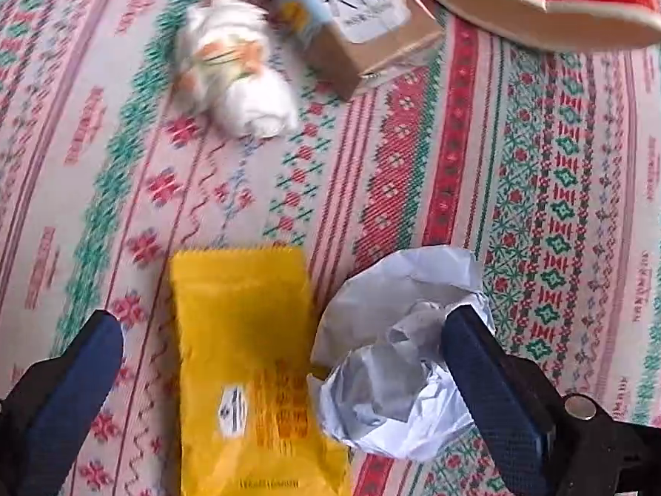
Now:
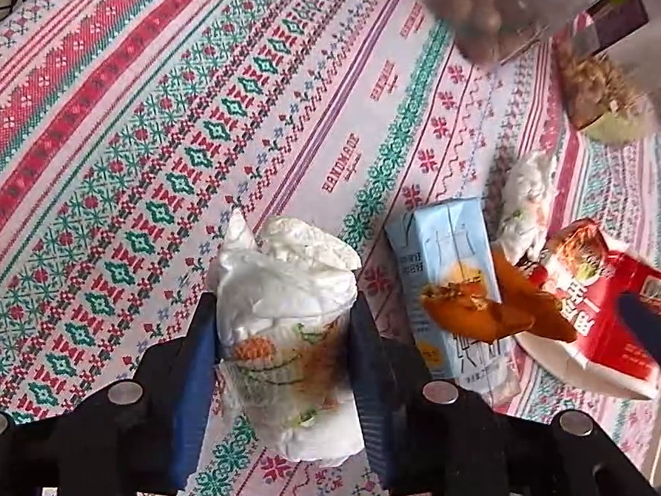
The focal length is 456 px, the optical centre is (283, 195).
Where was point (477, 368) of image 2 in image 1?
[358, 9]
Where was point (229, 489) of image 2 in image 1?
[116, 222]
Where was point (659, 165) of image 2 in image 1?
out of view
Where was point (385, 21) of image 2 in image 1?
out of view
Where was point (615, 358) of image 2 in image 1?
out of view
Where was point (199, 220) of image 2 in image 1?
out of view
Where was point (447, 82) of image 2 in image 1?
out of view
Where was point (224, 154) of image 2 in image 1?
out of view
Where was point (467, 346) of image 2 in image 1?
out of view
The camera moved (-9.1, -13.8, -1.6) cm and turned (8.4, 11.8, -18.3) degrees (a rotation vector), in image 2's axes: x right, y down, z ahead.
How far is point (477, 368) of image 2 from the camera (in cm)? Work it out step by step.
Same point in image 1: (358, 9)
Lens distortion: too large to triangulate
Estimated depth ≈ 21.6 cm
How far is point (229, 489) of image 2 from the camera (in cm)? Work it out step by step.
Same point in image 1: (116, 222)
Lens distortion: too large to triangulate
Estimated depth ≈ 19.2 cm
